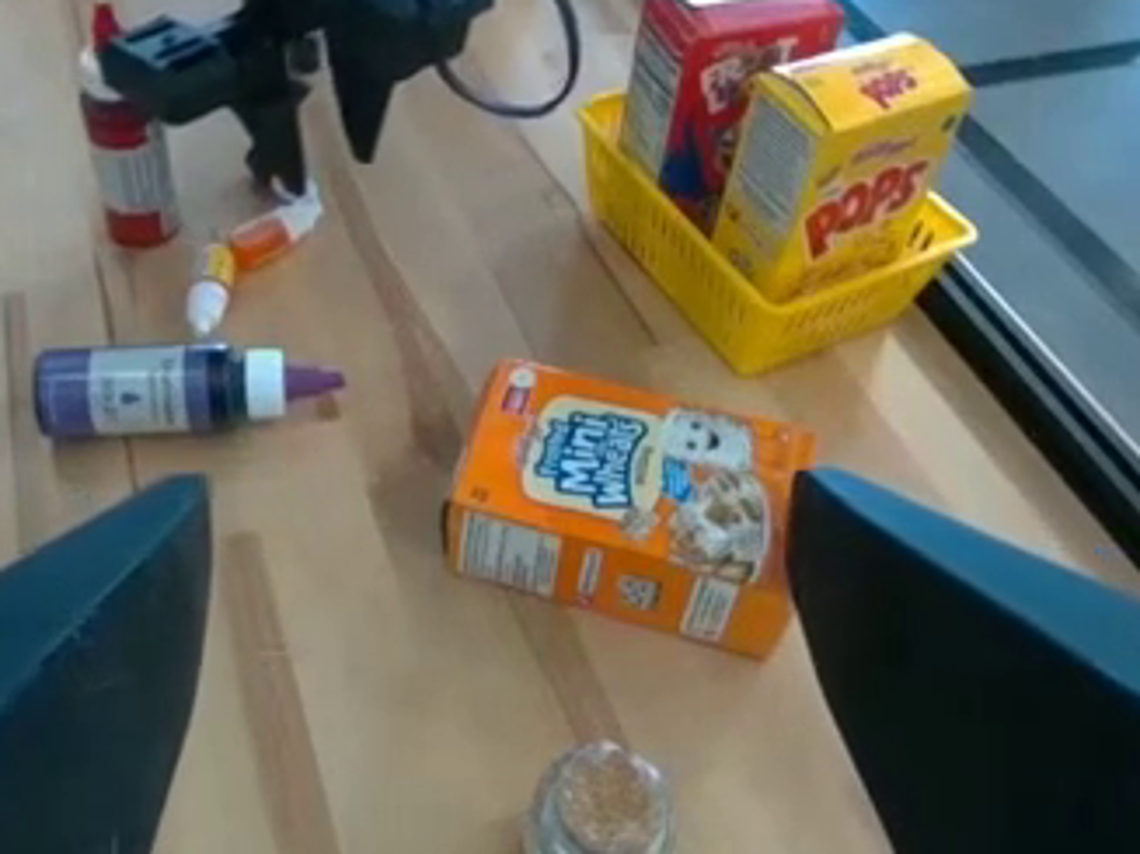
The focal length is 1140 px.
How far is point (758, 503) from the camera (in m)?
0.39
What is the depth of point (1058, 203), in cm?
192.5
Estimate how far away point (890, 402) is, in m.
0.48
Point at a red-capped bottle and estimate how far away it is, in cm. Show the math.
Location: (127, 137)
Edge pixels: (99, 1), (148, 247)
Span in the image = sqrt((148 - 99)^2 + (247 - 1)^2) = 251 px
True span ≈ 11.3 cm
Distance = focal length * true span / span in the image = 1140 * 11.3 / 251 = 51.3 cm
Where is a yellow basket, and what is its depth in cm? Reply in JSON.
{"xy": [761, 332], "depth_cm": 46.2}
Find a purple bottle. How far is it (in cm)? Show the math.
Location: (120, 392)
Edge pixels: (35, 395), (342, 379)
Span in the image = sqrt((342 - 35)^2 + (395 - 379)^2) = 307 px
True span ≈ 11.8 cm
Distance = focal length * true span / span in the image = 1140 * 11.8 / 307 = 43.8 cm
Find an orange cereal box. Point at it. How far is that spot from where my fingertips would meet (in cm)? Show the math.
Where the fingertips would meet: pixel (527, 526), depth ≈ 10.9 cm
Orange cereal box: pixel (622, 486), depth ≈ 39.5 cm
Ahead = object depth - fingertip depth = 39.5 - 10.9 = 28.6 cm
Right of the fingertips ≈ 6.1 cm
Down from the fingertips ≈ 3.5 cm
Straight-line distance = sqrt(ahead^2 + right^2 + down^2) = sqrt(28.6^2 + 6.1^2 + 3.5^2) = 29.5 cm
